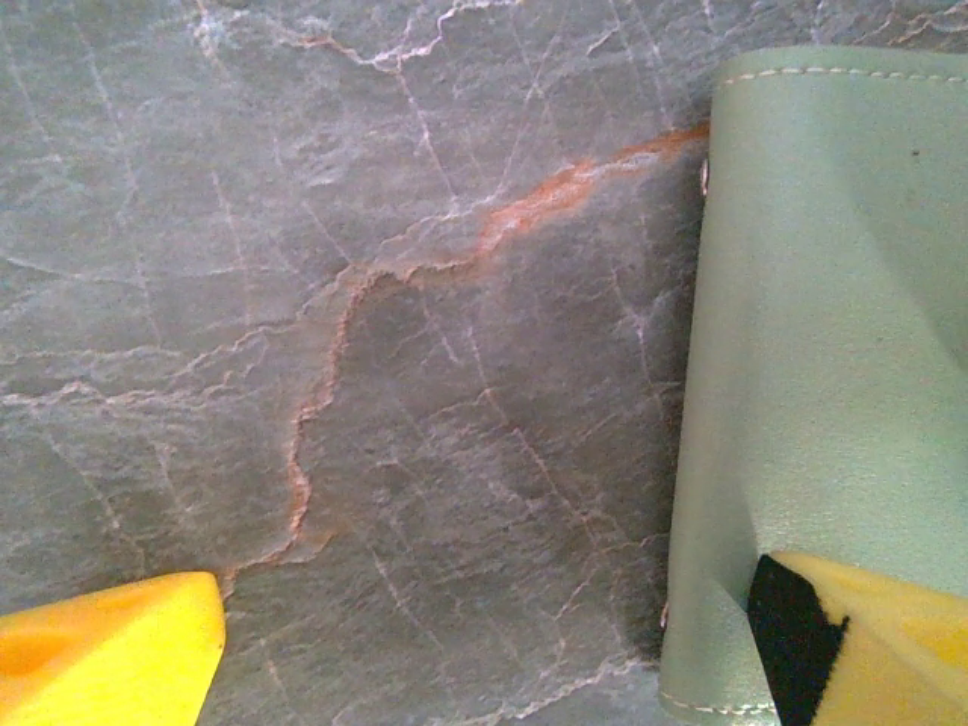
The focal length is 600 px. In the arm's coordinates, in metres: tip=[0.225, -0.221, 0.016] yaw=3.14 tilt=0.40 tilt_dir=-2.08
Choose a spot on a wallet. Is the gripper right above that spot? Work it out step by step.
Wallet: at (825, 446)
Going straight down, the gripper lands at: (475, 564)
Error right in the image ≈ 0.052 m
Error up in the image ≈ 0.021 m
Image right, in the arm's axes = (cos(yaw), sin(yaw)) = (cos(3.14), sin(3.14)) = (-1.000, 0.002)
Image up, in the arm's axes = (-sin(yaw), cos(yaw)) = (-0.002, -1.000)
Move = error right * image right + error up * image up = 0.052 * (-1.000, 0.002) + 0.021 * (-0.002, -1.000) = (-0.052, -0.021) m
New position = tip + move = (0.225, -0.221) + (-0.052, -0.021) = (0.173, -0.242) m
Length of the move = sqrt((-0.052)^2 + (-0.021)^2) = 0.056 m
Lined up (within 0.02 m)? 0.056 >= 0.02, so no
